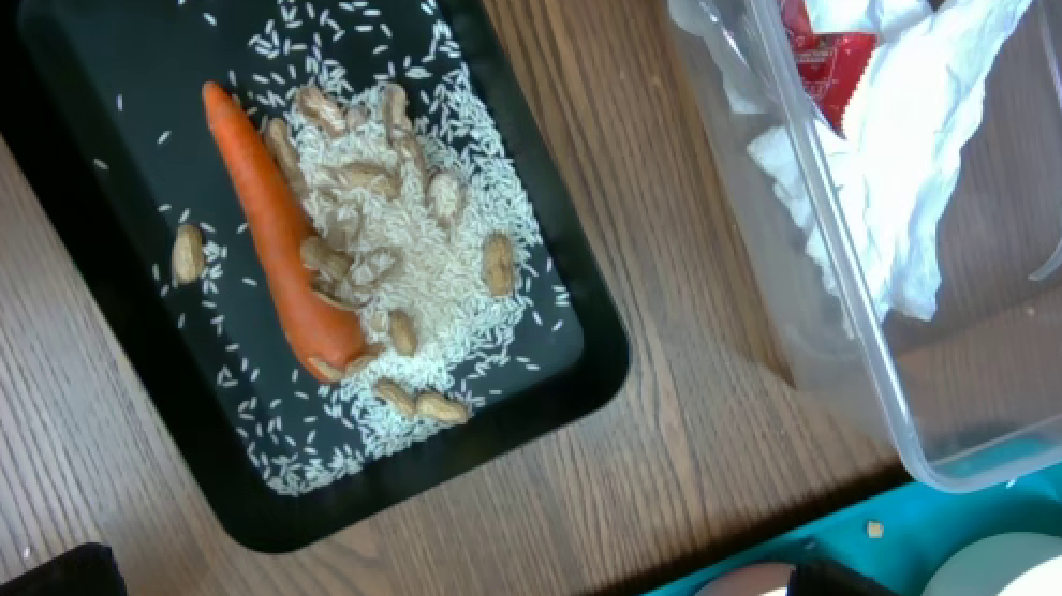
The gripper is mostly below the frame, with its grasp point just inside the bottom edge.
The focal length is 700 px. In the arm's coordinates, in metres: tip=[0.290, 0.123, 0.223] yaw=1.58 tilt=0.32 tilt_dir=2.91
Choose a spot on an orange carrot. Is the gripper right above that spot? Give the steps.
Orange carrot: at (322, 333)
Where the gripper would land: (417, 342)
Error right in the image: about -0.041 m
Error up in the image: about 0.005 m
Image right, in the arm's axes = (cos(yaw), sin(yaw)) = (cos(1.58), sin(1.58)) = (-0.009, 1.000)
Image up, in the arm's axes = (-sin(yaw), cos(yaw)) = (-1.000, -0.009)
Move = error right * image right + error up * image up = -0.041 * (-0.009, 1.000) + 0.005 * (-1.000, -0.009) = (-0.005, -0.041) m
Target = tip + move = (0.290, 0.123) + (-0.005, -0.041) = (0.285, 0.082) m
Distance to move = sqrt((-0.005)^2 + (-0.041)^2) = 0.041 m
Lined up (within 0.02 m)? 0.041 >= 0.02, so no
